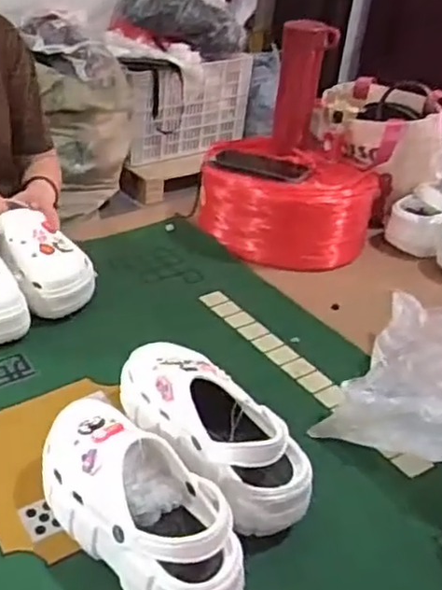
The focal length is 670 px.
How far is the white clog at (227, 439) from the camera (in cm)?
70.3
